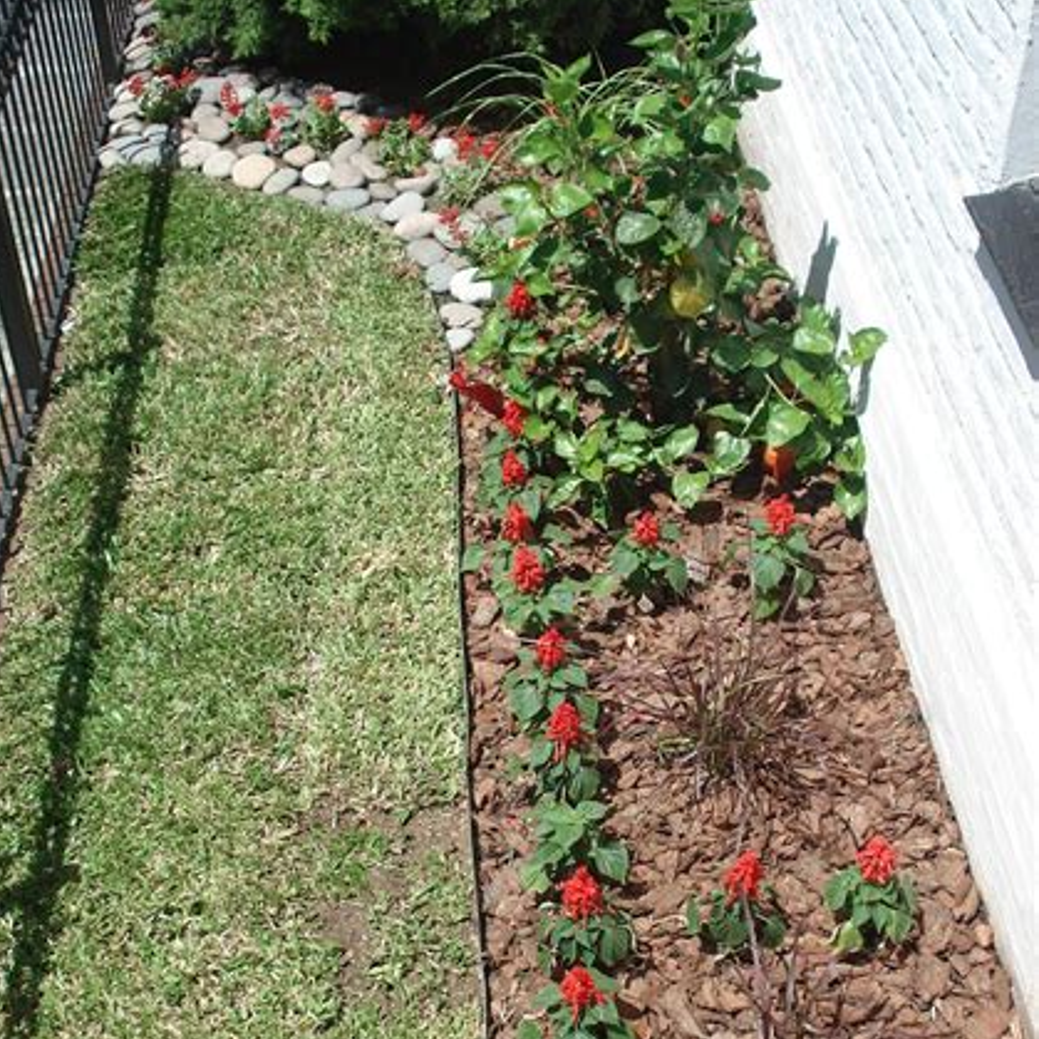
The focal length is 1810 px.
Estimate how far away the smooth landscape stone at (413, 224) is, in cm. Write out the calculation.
Edge pixels: (393, 231), (439, 221)
Physical size ≈ 18.3 cm
Size in pixels = √((439 − 393)² + (231 − 221)²) = 47 px
Distance from the camera = focal length × physical size / size in pixels = 1810 × 18.3 / 47 = 704.7 cm
